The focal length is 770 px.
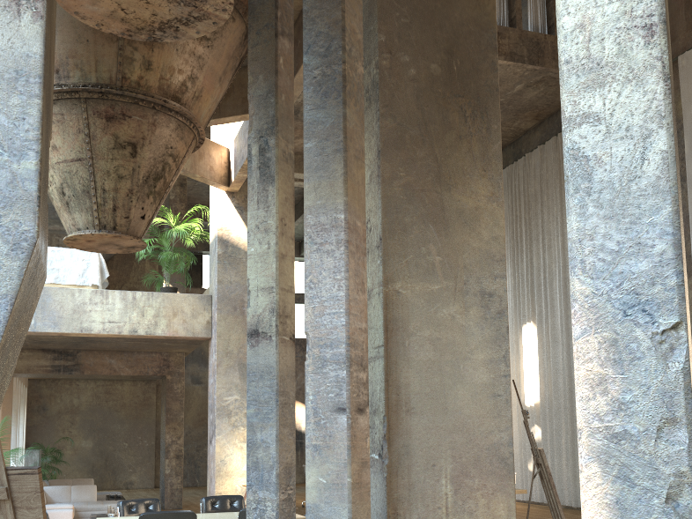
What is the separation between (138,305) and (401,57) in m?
7.45

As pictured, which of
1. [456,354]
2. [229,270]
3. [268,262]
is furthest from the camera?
[229,270]

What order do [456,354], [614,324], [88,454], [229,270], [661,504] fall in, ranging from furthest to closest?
[88,454] → [229,270] → [456,354] → [614,324] → [661,504]

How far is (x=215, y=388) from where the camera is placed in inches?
476

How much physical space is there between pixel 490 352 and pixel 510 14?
1141 centimetres

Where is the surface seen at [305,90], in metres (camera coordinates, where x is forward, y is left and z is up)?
(5.42, 0.27, 1.14)

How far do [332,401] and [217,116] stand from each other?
20.0 feet

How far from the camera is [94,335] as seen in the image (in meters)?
12.2

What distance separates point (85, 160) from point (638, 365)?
640cm

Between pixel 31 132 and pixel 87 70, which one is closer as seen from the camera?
pixel 31 132

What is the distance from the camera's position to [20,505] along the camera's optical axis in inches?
115

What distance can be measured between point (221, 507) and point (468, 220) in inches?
239

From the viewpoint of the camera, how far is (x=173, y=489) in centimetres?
1840

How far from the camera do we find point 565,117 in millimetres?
2525

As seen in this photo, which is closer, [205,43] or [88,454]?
[205,43]

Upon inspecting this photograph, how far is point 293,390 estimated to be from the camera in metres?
6.79

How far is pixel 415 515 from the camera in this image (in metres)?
5.58

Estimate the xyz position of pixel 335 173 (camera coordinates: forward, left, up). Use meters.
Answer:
(5.18, 0.07, 0.56)

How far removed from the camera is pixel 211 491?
11960 mm

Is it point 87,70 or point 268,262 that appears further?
point 87,70

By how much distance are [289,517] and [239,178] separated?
686cm

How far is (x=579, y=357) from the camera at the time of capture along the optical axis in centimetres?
234

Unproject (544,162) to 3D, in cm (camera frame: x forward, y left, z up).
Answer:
(1904, -480, 231)
